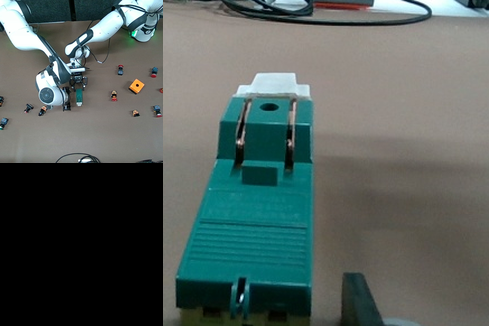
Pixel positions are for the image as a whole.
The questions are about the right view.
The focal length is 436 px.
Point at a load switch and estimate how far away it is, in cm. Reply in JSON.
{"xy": [248, 232], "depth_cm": 15.3}
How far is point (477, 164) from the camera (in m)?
0.25
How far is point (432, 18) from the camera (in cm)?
57.7
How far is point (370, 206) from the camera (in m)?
0.22
